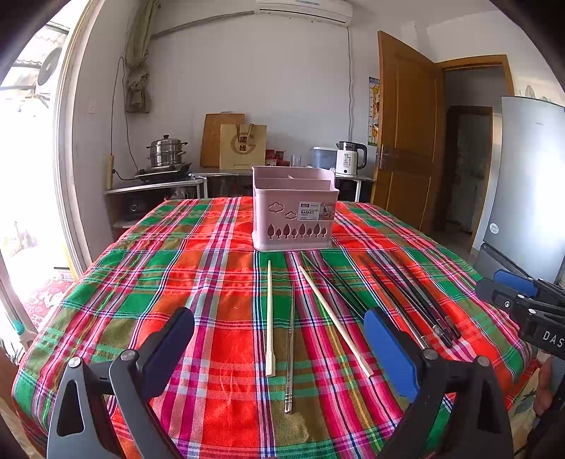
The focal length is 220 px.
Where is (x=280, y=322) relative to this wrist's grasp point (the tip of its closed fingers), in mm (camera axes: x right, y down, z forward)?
(0, 49, 99)

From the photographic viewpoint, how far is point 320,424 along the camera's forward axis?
0.12m

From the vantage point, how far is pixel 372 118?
5.185 ft

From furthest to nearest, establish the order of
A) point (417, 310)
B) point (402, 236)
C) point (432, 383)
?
point (402, 236), point (417, 310), point (432, 383)

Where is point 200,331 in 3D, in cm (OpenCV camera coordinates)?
(-8.4, 8.9, 20.7)

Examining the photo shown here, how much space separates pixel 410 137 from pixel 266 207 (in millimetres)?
1581

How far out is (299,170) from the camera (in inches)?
16.68

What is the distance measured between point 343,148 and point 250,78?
949 mm

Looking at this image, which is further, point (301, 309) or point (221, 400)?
point (301, 309)

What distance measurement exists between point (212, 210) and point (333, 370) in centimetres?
51.5

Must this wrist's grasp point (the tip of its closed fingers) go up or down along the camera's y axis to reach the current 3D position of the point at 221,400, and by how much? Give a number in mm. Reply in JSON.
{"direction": "down", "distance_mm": 90}

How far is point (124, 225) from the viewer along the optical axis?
4.044 ft

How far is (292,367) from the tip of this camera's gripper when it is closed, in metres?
0.09

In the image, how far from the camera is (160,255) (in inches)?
13.46

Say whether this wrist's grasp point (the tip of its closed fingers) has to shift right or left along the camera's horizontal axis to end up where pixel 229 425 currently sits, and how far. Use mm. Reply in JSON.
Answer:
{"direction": "left", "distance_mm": 38}

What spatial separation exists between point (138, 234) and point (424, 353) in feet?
1.69

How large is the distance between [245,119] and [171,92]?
2.278 ft

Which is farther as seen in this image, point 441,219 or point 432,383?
point 441,219

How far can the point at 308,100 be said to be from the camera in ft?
4.81

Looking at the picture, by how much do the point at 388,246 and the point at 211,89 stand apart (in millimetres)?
1727

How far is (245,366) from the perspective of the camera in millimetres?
176

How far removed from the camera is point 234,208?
0.60 m

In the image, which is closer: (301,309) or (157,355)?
(157,355)

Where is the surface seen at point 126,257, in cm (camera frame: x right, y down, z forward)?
(-28.0, 1.9, 32.4)

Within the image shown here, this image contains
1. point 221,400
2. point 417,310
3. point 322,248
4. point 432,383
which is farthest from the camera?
point 322,248

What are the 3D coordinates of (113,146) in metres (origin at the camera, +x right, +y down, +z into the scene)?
(-1.170, -0.706, 1.062)

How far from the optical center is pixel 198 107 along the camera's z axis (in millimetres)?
1374
